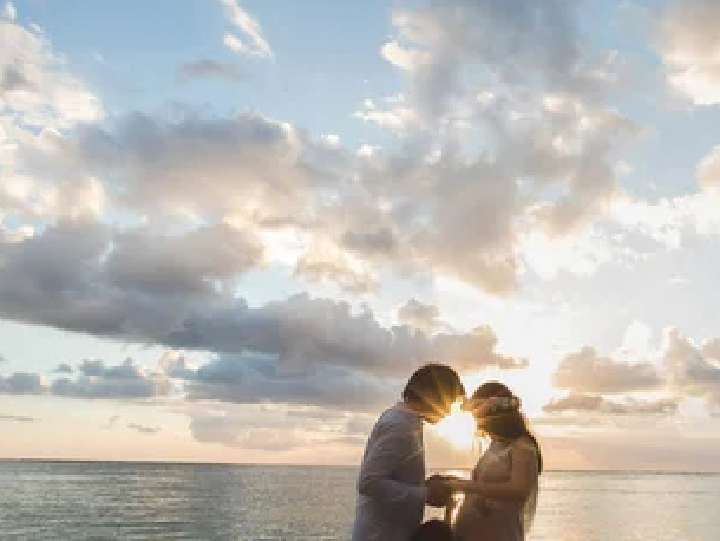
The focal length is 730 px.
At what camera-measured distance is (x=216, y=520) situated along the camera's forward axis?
35410 mm

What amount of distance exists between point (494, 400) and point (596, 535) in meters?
30.2

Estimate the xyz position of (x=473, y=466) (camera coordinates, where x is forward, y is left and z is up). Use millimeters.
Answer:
(4789, -773, -1342)

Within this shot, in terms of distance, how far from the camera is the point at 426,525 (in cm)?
453

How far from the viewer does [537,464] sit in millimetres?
4765

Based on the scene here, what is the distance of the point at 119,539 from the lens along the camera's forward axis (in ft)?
85.2

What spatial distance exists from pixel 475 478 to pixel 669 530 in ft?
115

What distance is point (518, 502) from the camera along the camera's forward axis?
4.71 m

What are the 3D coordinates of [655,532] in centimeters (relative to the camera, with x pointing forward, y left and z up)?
(3307, -1424, -1275)

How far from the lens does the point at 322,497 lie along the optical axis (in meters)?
62.4

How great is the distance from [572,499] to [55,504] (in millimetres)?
47922

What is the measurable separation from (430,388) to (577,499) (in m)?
73.0

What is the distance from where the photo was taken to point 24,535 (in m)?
26.9

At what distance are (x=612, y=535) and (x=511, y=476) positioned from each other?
1207 inches

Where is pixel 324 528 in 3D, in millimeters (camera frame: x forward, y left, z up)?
(32309, 1488, -11675)

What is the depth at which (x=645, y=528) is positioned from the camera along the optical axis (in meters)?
36.1

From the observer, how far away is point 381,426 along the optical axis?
460 centimetres
